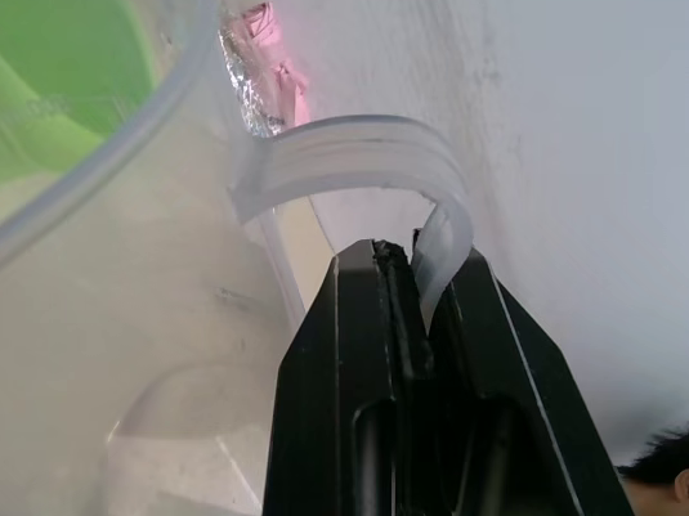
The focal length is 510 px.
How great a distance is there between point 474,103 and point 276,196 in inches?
20.40

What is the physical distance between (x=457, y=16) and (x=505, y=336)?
1.657ft

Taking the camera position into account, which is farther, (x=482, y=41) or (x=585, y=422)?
(x=482, y=41)

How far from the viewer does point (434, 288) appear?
70 mm

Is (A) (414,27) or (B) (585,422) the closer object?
(B) (585,422)

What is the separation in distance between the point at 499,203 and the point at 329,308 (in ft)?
1.92

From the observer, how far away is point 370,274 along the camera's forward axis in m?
0.07

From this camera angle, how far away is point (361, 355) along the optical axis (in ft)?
0.20

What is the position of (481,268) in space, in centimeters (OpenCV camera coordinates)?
(1.9, 0.1, 7.1)

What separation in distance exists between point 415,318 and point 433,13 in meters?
0.50

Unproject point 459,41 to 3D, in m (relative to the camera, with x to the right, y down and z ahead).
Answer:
(0.115, -0.217, 0.508)

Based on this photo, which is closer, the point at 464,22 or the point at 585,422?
the point at 585,422

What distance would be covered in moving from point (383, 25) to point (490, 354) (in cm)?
50.4

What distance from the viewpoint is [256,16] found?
47.6cm

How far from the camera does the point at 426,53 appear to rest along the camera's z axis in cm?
51.7

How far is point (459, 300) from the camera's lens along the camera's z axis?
66 mm

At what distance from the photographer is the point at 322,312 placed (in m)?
0.07

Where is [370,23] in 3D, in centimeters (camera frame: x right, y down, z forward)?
(2.6, -23.1, 50.1)

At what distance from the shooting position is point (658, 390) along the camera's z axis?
82.1 centimetres

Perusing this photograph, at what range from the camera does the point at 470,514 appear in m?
0.06
